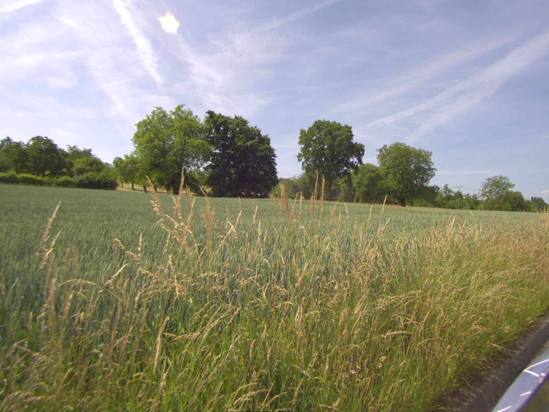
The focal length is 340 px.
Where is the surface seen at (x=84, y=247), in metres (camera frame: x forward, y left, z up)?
(3.94, 2.24, -0.48)

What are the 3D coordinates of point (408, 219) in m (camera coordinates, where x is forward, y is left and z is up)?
(9.93, -3.83, -0.37)

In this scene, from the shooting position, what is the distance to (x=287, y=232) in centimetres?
612

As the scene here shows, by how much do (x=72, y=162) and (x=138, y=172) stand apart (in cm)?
3505

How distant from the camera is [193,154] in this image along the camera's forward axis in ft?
152

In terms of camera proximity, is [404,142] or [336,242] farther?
[404,142]

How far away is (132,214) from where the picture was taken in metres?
9.64

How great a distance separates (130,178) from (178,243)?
166 ft

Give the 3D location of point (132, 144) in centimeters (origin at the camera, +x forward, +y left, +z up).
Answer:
(4546, 1934, 809)

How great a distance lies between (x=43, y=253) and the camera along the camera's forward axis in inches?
121

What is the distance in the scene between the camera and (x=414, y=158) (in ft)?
248

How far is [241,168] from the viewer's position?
4909 cm

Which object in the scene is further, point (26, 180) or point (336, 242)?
point (26, 180)

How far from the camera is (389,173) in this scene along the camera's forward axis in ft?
259

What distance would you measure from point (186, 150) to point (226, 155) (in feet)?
26.7

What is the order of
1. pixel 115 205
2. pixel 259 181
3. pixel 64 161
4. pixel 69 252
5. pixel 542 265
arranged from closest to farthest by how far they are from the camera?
pixel 69 252
pixel 542 265
pixel 115 205
pixel 259 181
pixel 64 161

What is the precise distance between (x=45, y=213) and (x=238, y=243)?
6.41m

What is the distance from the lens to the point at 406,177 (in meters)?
78.4

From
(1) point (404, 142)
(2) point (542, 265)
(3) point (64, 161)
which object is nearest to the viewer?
(2) point (542, 265)

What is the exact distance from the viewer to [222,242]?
4.78m

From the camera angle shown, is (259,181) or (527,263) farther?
(259,181)

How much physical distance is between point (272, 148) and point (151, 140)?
57.3ft

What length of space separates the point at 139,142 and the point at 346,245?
151 feet
